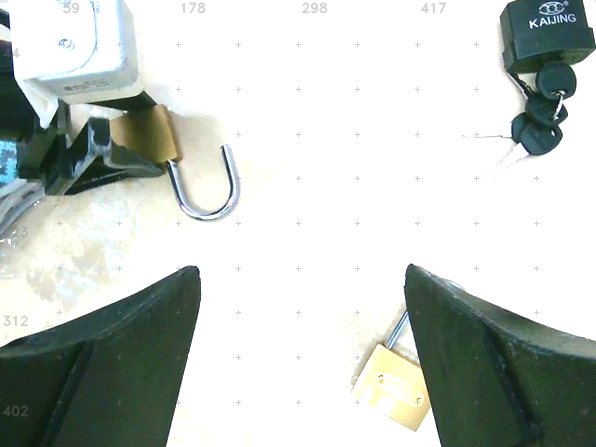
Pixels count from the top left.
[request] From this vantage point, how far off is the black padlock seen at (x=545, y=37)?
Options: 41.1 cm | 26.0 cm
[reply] 26.0 cm
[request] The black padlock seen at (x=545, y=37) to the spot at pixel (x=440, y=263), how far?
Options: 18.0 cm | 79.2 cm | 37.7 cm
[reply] 18.0 cm
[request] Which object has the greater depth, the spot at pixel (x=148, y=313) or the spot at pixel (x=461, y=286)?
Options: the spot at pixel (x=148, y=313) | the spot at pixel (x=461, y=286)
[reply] the spot at pixel (x=461, y=286)
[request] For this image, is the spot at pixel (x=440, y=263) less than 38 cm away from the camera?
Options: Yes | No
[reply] Yes
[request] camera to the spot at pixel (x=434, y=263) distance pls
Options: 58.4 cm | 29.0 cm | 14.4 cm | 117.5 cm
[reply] 29.0 cm
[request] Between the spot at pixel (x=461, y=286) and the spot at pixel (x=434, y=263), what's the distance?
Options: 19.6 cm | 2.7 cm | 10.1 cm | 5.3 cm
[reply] 2.7 cm
